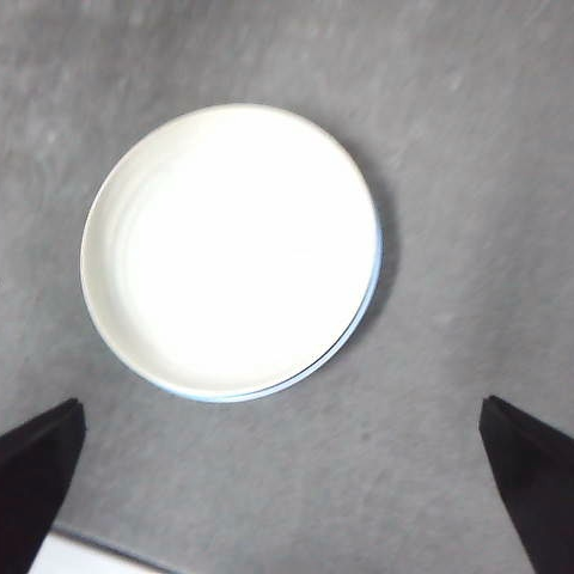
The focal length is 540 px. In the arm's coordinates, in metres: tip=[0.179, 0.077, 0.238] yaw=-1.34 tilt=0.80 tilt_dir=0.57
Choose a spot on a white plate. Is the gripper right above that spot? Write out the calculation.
White plate: at (227, 250)
Going straight down, the gripper lands at: (401, 466)
Offset right in the image ≈ -0.111 m
Offset up in the image ≈ 0.149 m
Image right, in the arm's axes = (cos(yaw), sin(yaw)) = (cos(-1.34), sin(-1.34)) = (0.229, -0.973)
Image up, in the arm's axes = (-sin(yaw), cos(yaw)) = (0.973, 0.229)
Move = offset right × image right + offset up × image up = -0.111 × (0.229, -0.973) + 0.149 × (0.973, 0.229) = (0.120, 0.142) m
Target = tip + move = (0.179, 0.077) + (0.120, 0.142) = (0.299, 0.219) m
Length of the move = √(0.120² + 0.142²) = 0.186 m
Lined up (within 0.02 m)? 0.186 ≥ 0.02, so no
